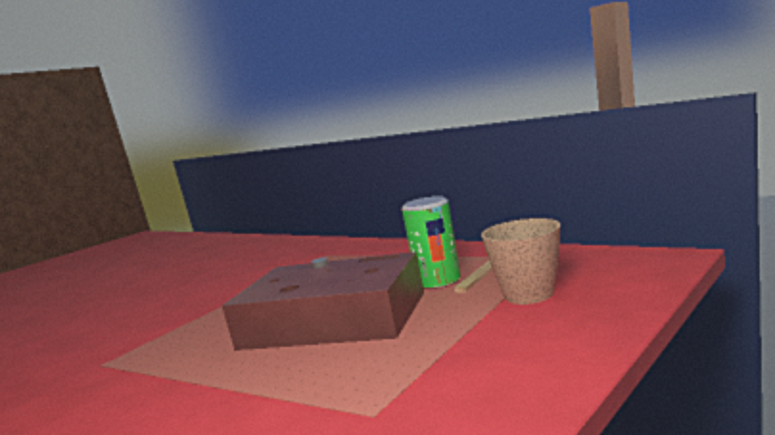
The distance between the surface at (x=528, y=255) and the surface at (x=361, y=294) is 200 millimetres.
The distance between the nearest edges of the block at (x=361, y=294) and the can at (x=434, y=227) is 9 millimetres.
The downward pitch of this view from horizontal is 11°.
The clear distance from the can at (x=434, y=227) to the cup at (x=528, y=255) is 79 millimetres.
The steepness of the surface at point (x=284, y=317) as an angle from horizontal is 90°.
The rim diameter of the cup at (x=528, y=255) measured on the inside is 91 millimetres.
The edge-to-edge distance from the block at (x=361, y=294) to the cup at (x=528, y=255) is 103 millimetres.
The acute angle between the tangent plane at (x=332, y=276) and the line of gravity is 90°.
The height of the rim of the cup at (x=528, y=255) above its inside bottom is 85 millimetres.
